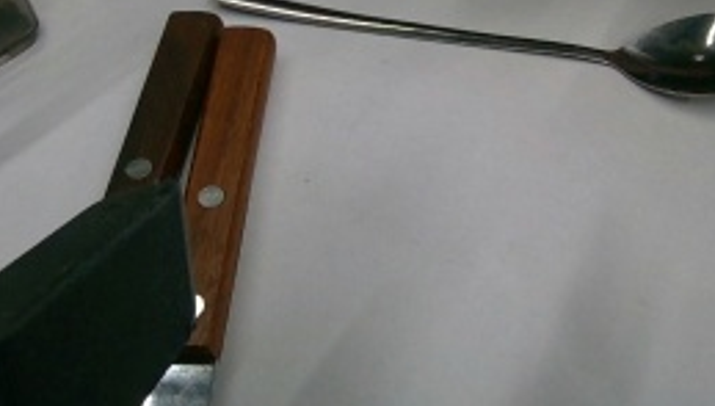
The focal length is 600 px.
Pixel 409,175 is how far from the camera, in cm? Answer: 16.3
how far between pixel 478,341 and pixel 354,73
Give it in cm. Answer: 9.1
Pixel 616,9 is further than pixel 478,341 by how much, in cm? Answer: 7.1
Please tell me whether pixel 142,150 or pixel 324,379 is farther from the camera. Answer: pixel 142,150
